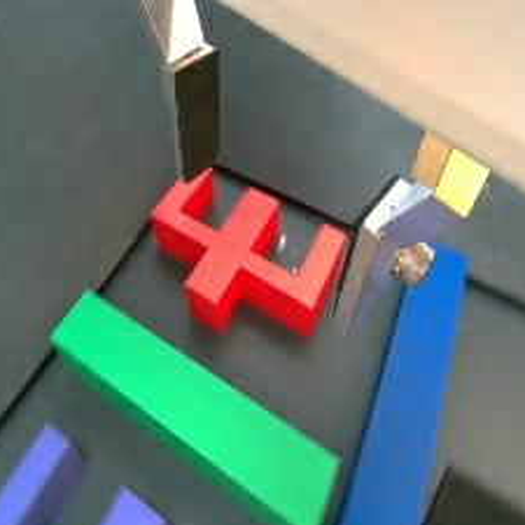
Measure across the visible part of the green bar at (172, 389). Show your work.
Physical size: about 19.8 cm
Endpoints: (71, 310), (324, 509)
Size in the image = sqrt((324 - 71)^2 + (509 - 310)^2) = 322 px
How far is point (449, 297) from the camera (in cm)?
25.9
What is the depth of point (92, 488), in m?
0.241
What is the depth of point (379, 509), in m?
0.195
